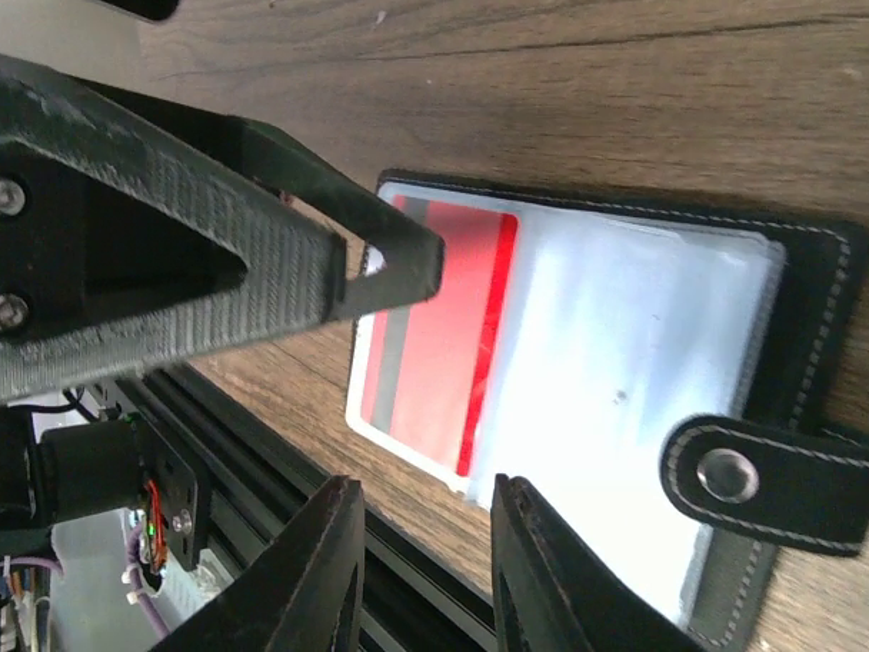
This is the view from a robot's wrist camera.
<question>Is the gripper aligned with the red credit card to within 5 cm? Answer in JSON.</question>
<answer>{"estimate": true}</answer>
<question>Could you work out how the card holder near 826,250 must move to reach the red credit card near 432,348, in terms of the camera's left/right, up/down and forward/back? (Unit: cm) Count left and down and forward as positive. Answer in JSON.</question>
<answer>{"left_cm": 8, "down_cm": 3, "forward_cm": 7}</answer>
